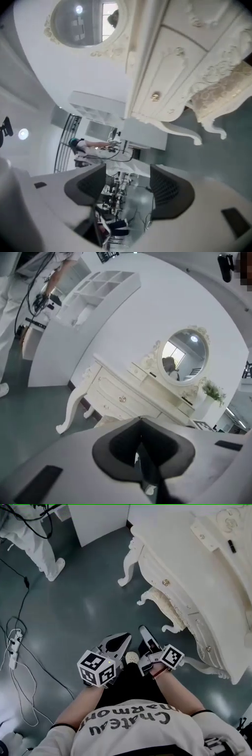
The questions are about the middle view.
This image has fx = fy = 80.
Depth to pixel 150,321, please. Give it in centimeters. Approx. 86.2cm.
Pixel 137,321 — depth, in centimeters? Approx. 91.3cm.
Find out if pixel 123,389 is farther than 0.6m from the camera No.
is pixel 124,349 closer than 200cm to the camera Yes.
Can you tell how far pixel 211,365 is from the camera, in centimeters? Approx. 62.9cm.
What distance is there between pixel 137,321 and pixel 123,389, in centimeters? Approx. 91.8cm.
